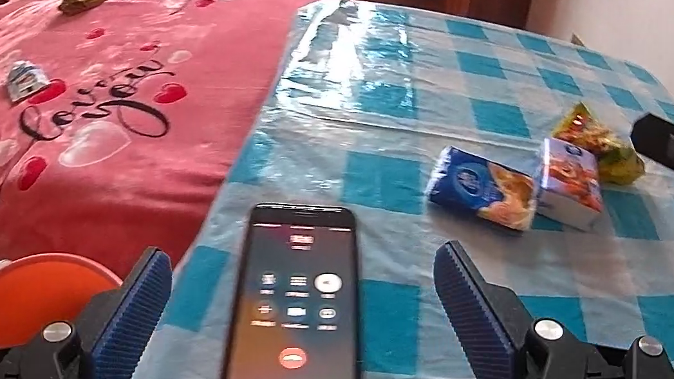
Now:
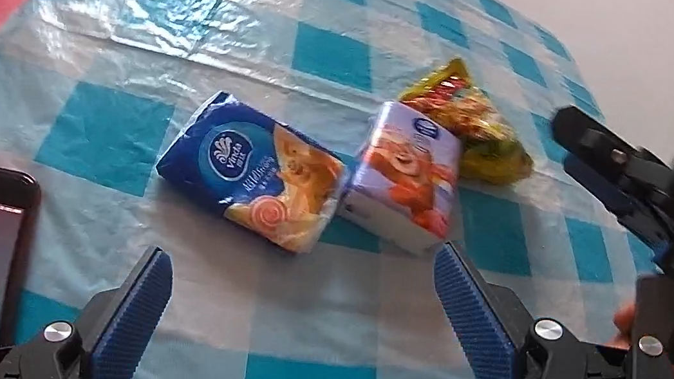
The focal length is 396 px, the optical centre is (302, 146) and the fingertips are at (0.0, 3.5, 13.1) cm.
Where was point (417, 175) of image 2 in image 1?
[577, 177]
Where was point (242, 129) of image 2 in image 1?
[470, 167]
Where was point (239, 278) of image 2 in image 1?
[491, 253]
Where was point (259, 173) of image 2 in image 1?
[488, 190]
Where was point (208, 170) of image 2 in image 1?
[461, 191]
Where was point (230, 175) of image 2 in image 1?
[474, 193]
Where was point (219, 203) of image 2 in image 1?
[472, 209]
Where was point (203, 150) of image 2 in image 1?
[455, 180]
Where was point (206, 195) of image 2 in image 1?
[464, 206]
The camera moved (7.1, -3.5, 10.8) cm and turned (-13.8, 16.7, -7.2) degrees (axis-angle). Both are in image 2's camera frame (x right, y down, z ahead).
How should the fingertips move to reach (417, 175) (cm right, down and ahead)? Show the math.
Same point in image 1: (577, 177)
Lens distortion: too large to triangulate
Depth by eye ≈ 18.9 cm
Right of the camera ≈ 5.7 cm
Down from the camera ≈ 1.4 cm
From the fingertips = (right, down, depth) − fingertips = (5.7, 1.4, 18.9) − (0.0, 3.5, 13.1) = (5.7, -2.1, 5.8) cm
If I closed now, would that point be between the fingertips? no
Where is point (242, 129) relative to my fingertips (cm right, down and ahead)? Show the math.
Same point in image 1: (470, 167)
Lens distortion: too large to triangulate
Depth by eye ≈ 18.6 cm
Right of the camera = (x − centre x) × depth / focal length = (242 − 302) × 18.6 / 396 = -2.8 cm
Down from the camera = (y − centre y) × depth / focal length = (129 − 146) × 18.6 / 396 = -0.8 cm
From the fingertips = (right, down, depth) − fingertips = (-2.8, -0.8, 18.6) − (0.0, 3.5, 13.1) = (-2.8, -4.3, 5.5) cm
If I closed now, would that point be between the fingertips? no
